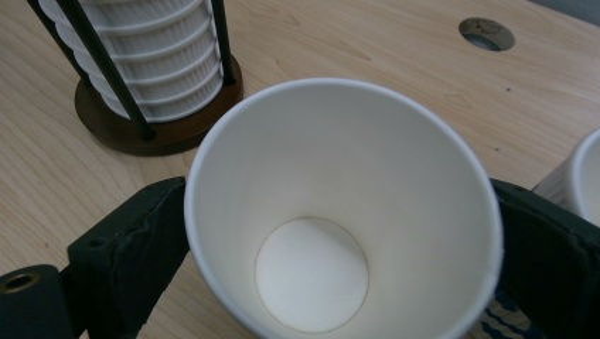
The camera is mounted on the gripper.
(1) Compute the depth of point (172, 232) in camera coordinates. Use inches. A rough figure will do.
Solution: 3
(2) How far is point (148, 81) from me, looking through this camera (inches)? A rough figure will do.
Solution: 6
(3) What's the depth of the open paper cup at (347, 213) in this frame (inches)? A rough figure will do.
Solution: 5
(4) the depth at point (423, 234) (inches)? A rough figure will do.
Solution: 4
(5) Tell me: point (480, 294) or point (430, 182), which is nearer the camera?
Solution: point (480, 294)
(6) Is it point (398, 91) or point (489, 226) that's closer to the camera?
Solution: point (489, 226)
(7) how far is it point (423, 234) to point (489, 226)
Use inches. A rough figure will do.
Solution: 1
